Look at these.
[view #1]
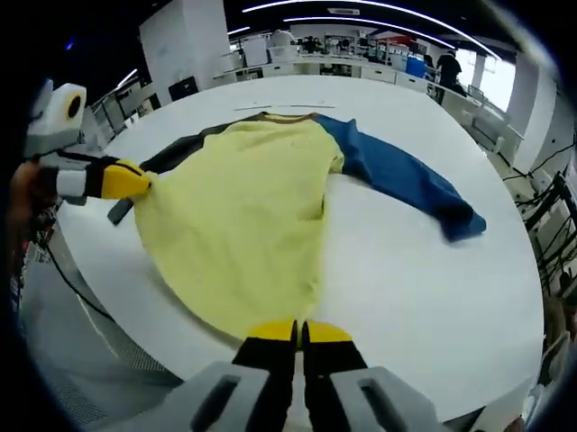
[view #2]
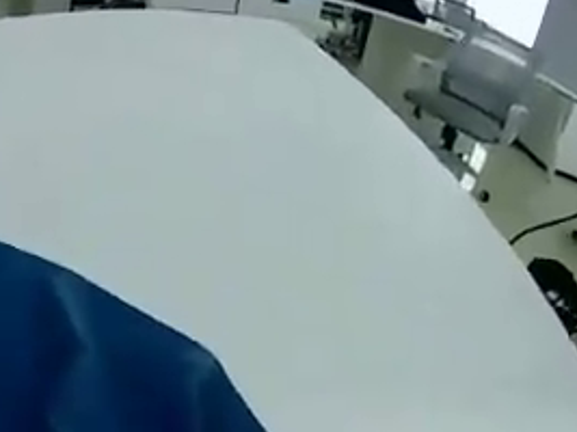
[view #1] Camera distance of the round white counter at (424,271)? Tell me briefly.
15.7 centimeters or so.
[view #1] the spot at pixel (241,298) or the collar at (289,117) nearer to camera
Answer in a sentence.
The spot at pixel (241,298) is nearer the lens.
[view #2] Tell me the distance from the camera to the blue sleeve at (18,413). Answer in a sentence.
That's 11.8 centimeters.
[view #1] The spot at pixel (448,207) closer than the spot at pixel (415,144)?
yep
